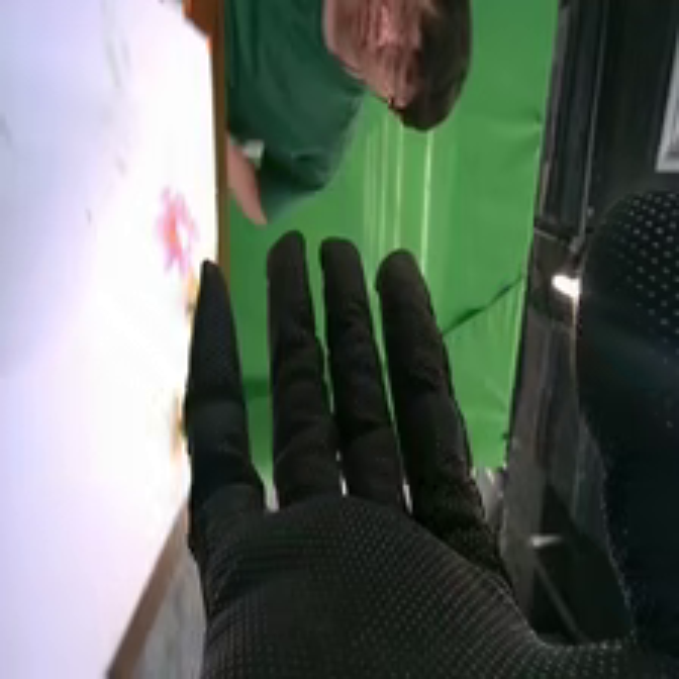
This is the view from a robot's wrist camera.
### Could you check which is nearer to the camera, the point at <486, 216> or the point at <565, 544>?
That's the point at <486, 216>.

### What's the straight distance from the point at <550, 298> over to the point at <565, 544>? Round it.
Roughly 1.0 m.

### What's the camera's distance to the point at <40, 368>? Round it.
Estimated at 0.2 m.

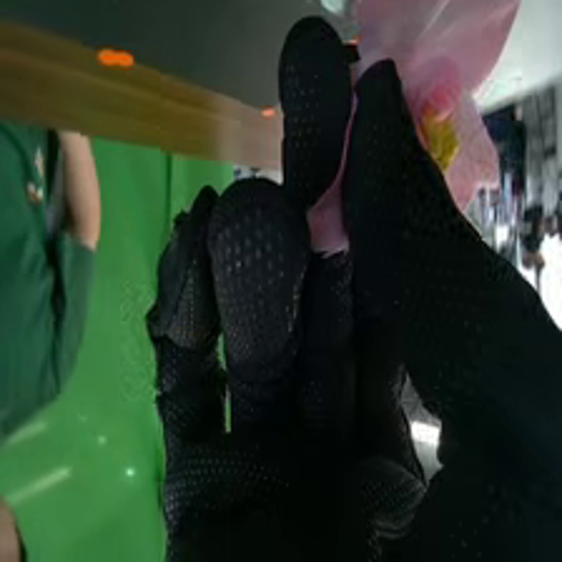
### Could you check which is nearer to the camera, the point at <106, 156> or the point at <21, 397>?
That's the point at <21, 397>.

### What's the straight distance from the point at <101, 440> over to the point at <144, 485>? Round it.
Roughly 0.2 m.

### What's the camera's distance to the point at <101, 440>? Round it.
Estimated at 1.0 m.

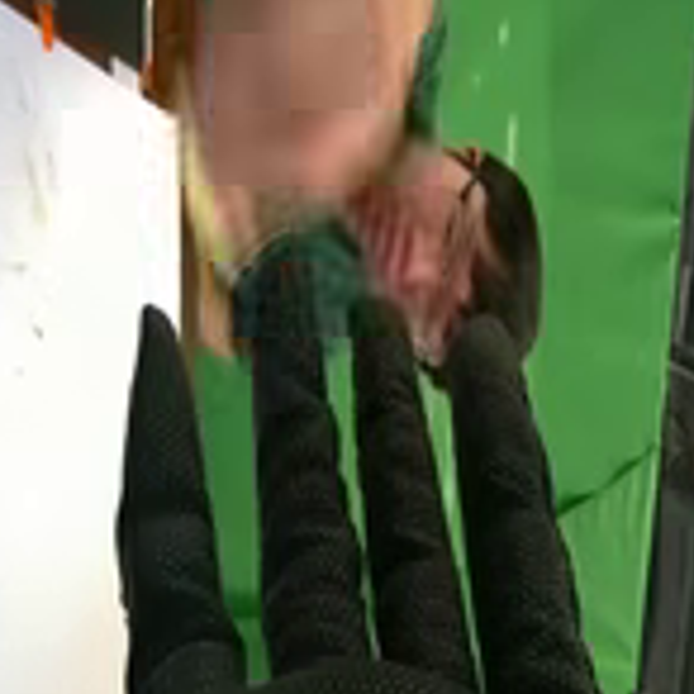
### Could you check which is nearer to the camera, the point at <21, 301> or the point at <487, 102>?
That's the point at <21, 301>.

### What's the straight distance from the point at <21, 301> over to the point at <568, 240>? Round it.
Roughly 1.3 m.

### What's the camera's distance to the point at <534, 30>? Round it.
Estimated at 1.3 m.

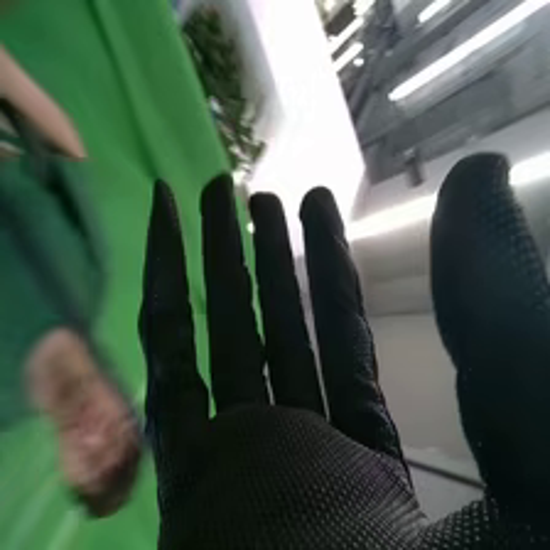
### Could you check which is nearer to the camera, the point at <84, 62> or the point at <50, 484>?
That's the point at <50, 484>.

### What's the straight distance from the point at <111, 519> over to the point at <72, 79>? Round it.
Roughly 1.0 m.

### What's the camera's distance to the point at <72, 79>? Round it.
Estimated at 1.1 m.

